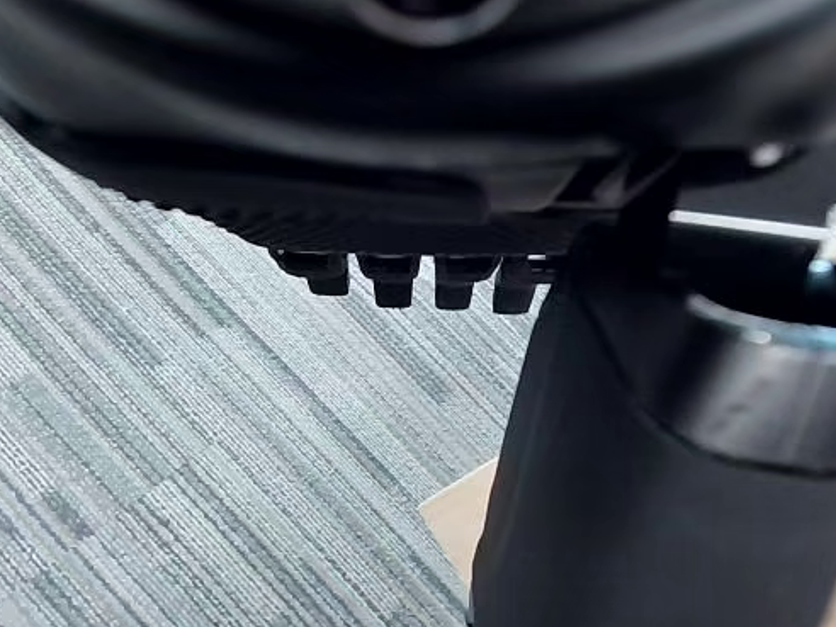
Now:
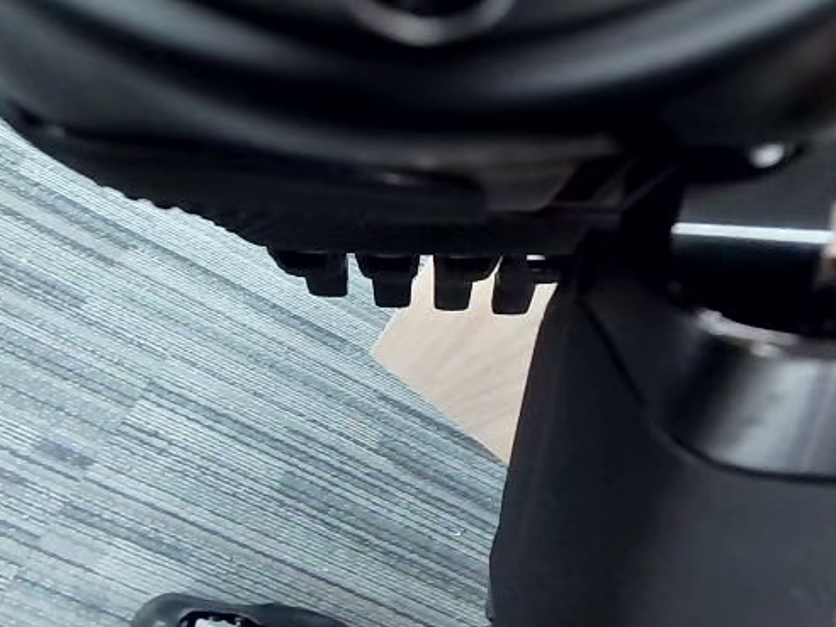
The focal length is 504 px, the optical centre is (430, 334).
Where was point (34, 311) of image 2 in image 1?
[110, 359]
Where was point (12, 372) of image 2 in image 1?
[60, 412]
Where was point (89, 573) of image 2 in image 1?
out of view
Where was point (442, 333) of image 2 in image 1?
hidden
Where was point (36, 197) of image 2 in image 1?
[159, 255]
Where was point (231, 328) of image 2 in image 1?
[284, 431]
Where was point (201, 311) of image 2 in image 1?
[262, 405]
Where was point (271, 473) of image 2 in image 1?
[265, 610]
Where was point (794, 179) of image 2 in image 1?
on the gripper
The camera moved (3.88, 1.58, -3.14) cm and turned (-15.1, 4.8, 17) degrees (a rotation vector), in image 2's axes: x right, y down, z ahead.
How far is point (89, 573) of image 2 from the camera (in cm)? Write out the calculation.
Same point in image 1: out of view, so can't triangulate
Depth: about 43.1 cm
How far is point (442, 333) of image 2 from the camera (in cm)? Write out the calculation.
Same point in image 1: hidden, so can't triangulate
Depth: about 40.6 cm
